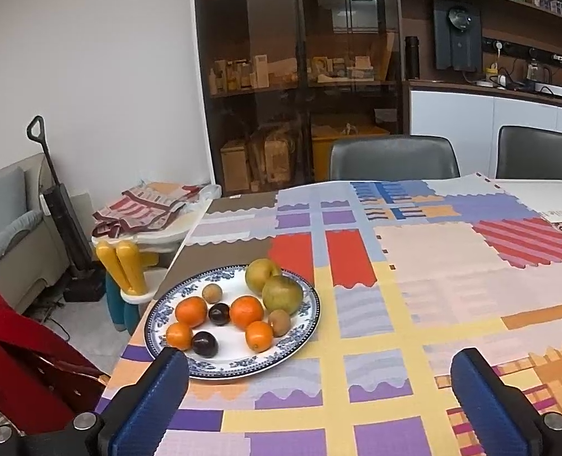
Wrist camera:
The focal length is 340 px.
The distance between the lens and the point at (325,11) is 1.28m.
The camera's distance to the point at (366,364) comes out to 0.31m.
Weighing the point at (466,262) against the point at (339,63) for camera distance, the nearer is the point at (466,262).
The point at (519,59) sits 1.38m from the camera.
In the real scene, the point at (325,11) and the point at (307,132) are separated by 0.58m, point to point.
